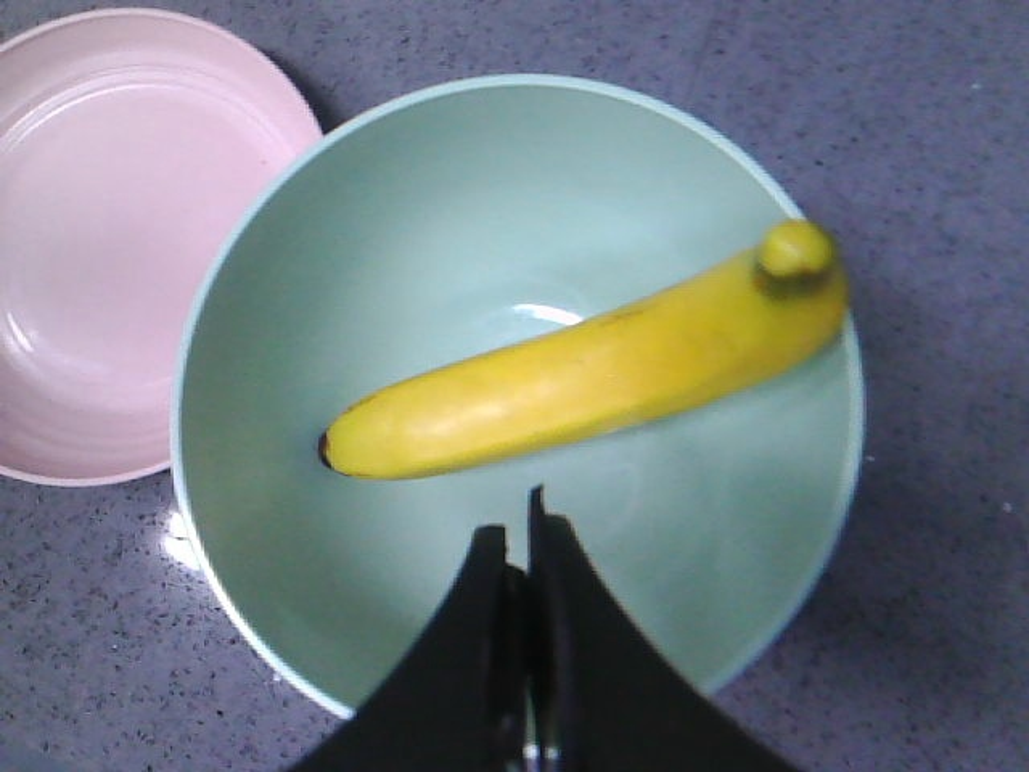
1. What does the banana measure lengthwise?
My estimate is 172 mm.
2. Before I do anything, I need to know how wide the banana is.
I'd say 36 mm.
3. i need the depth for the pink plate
The camera is 349 mm from the pink plate.
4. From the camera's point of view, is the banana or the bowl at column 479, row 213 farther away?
the bowl
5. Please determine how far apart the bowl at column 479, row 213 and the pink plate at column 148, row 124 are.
About 163 mm, straight-line.
